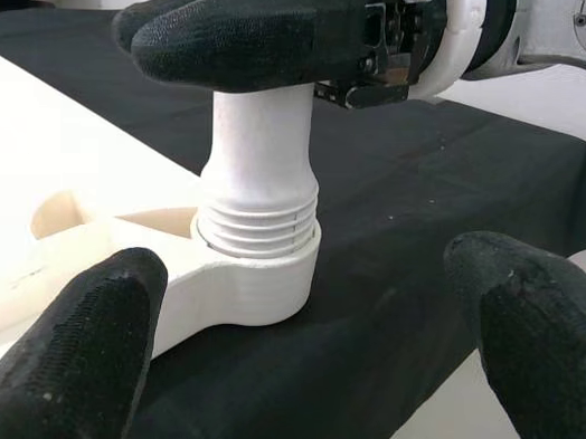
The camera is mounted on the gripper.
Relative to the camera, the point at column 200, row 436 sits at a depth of 19.2cm.
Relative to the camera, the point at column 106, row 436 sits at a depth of 6.7cm.
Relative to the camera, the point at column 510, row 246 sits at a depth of 8.8cm.
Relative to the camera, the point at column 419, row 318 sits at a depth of 28.1cm.
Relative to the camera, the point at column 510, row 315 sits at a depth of 7.9cm.
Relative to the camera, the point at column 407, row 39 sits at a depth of 15.9cm.
